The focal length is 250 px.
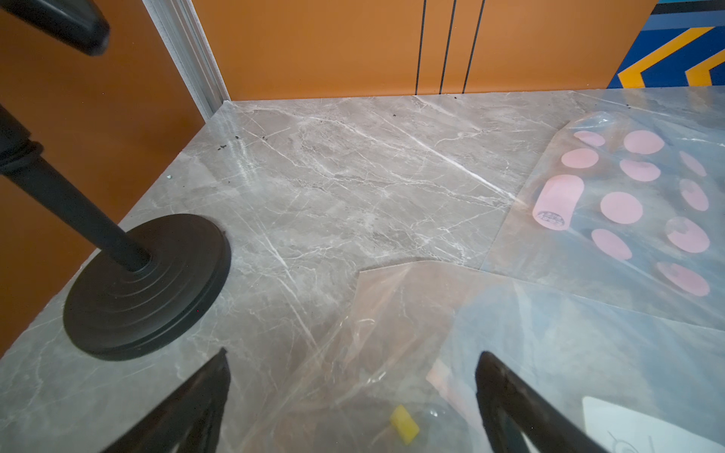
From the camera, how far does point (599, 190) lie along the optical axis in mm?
218

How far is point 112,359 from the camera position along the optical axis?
0.553 feet

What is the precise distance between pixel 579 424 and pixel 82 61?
1.569 ft

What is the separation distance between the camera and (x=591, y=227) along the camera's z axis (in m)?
0.200

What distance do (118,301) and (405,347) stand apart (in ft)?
0.659

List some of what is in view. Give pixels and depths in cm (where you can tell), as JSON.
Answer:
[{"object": "microphone stand", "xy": [144, 285], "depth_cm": 18.4}, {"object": "clear zip-top bag", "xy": [392, 333]}]

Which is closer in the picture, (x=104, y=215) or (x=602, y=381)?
(x=602, y=381)

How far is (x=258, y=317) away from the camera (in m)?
0.181

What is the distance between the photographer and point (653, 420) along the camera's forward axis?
12.9 centimetres

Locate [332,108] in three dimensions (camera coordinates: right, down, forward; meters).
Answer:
(-0.032, -0.156, 0.370)

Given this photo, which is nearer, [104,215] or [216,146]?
[104,215]

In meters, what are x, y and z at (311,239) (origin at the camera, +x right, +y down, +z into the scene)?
(-0.038, 0.014, 0.221)

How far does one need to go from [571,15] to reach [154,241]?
52.6 cm

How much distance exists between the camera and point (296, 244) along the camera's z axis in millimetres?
219

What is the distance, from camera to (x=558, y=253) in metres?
0.190

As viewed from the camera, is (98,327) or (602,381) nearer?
(602,381)

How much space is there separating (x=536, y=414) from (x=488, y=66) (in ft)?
1.404

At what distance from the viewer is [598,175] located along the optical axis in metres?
0.226
